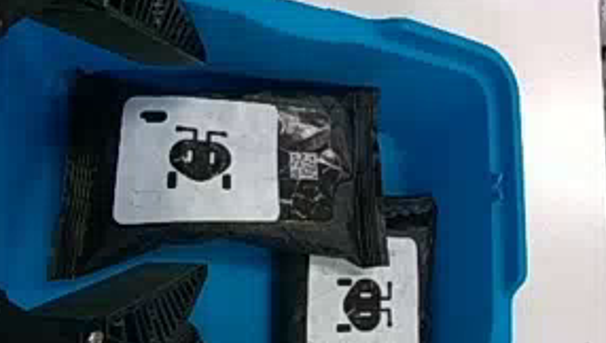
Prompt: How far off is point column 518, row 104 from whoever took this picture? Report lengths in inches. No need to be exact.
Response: 9 inches

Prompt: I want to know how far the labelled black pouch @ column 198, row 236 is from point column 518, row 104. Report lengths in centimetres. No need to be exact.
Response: 17 centimetres

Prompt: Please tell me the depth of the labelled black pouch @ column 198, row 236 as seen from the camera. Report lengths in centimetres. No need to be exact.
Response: 20 centimetres

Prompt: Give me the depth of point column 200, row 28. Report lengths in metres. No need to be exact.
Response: 0.19 metres

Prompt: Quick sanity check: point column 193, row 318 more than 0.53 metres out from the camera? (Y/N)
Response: N

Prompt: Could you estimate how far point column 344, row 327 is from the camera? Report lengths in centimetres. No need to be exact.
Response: 22 centimetres

